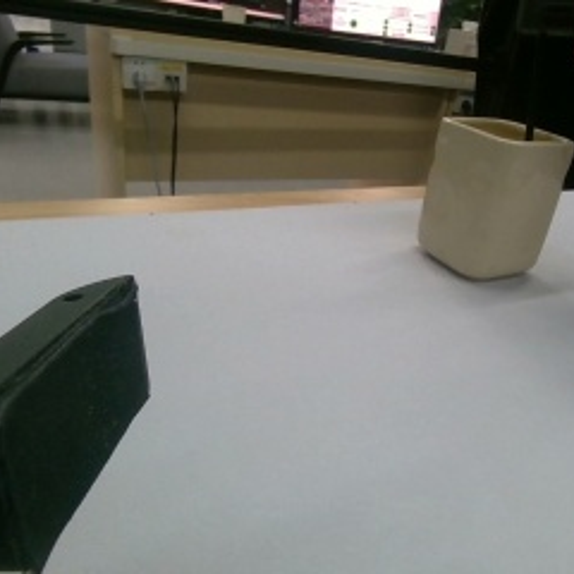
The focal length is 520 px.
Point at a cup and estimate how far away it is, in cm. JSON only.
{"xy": [496, 178], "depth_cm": 35.5}
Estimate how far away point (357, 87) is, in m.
1.758
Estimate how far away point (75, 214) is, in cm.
45.3
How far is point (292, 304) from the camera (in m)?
0.326
